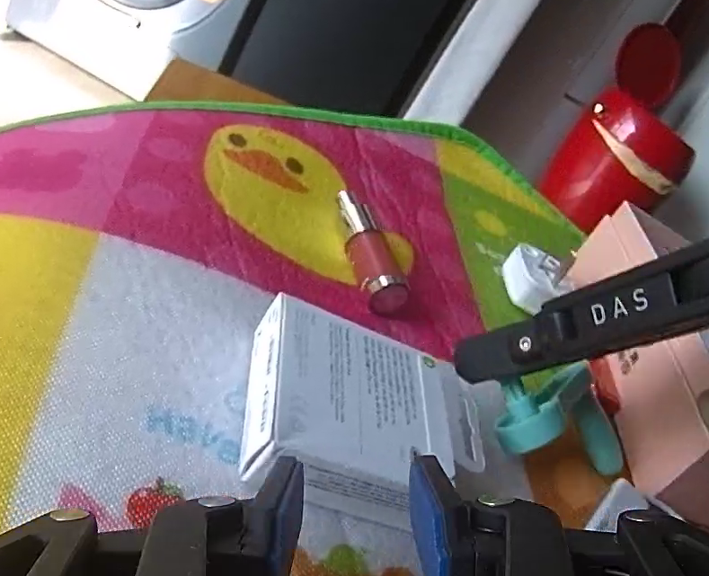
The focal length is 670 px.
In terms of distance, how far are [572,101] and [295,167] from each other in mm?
1227

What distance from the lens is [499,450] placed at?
0.284 m

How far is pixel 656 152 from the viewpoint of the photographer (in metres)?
1.206

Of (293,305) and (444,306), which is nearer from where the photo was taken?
(293,305)

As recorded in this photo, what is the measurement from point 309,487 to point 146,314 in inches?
3.41

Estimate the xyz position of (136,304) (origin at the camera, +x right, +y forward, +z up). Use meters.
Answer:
(-0.079, 0.236, -0.006)

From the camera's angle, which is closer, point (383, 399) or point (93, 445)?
point (93, 445)

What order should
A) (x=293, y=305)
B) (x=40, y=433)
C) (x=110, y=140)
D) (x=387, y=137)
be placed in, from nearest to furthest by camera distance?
(x=40, y=433) < (x=293, y=305) < (x=110, y=140) < (x=387, y=137)

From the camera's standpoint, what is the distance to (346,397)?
21.9cm

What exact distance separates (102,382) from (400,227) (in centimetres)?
22.3

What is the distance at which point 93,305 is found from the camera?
0.740 ft

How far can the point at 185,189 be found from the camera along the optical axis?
303 mm

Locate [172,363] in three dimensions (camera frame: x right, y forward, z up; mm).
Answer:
(-62, 224, -26)

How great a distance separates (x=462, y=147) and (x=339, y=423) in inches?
13.69

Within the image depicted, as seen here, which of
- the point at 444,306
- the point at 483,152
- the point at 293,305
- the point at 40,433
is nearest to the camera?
the point at 40,433

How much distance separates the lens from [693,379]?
30.5cm

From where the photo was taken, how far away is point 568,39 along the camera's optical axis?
136.0 cm

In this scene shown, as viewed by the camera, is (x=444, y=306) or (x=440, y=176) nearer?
(x=444, y=306)

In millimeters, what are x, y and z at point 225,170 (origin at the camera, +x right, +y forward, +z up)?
(-65, 332, 59)

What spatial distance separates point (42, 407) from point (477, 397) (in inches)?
7.44

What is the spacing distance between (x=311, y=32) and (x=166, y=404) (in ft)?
3.882

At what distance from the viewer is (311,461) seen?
0.640ft

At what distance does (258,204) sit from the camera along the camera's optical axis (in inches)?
12.79
